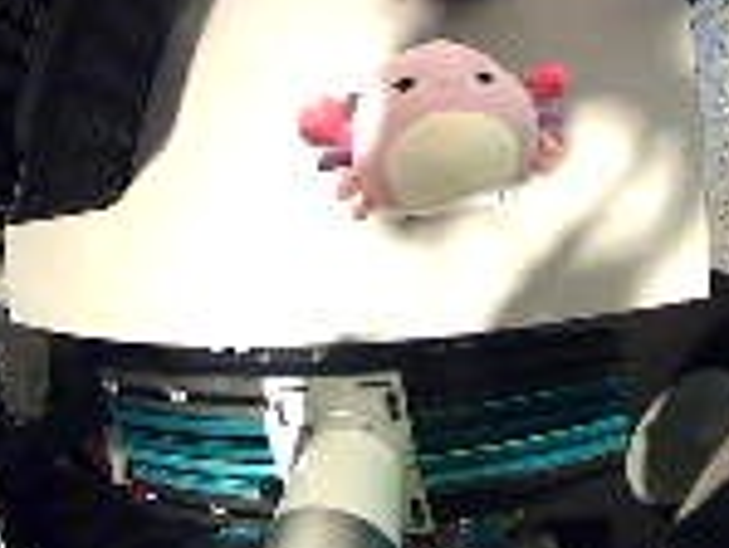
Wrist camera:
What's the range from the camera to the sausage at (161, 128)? No sausage in view
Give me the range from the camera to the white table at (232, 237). 32.0 cm
